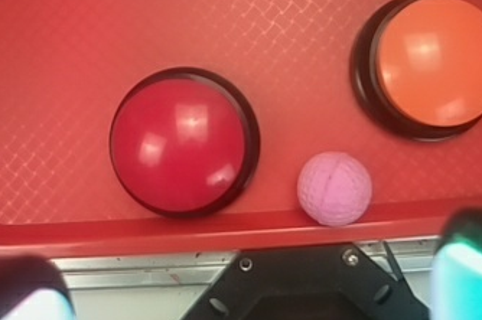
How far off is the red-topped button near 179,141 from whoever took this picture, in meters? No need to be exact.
Roughly 0.25 meters.
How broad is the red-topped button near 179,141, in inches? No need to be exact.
Maybe 3 inches.
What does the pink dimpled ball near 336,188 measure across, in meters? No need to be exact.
It measures about 0.04 meters.
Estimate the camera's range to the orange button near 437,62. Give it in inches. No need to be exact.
Depth: 10 inches.
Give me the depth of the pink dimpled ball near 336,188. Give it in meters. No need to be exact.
That's 0.26 meters.
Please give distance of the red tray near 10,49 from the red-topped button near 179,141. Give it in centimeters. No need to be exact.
I'd say 13 centimeters.
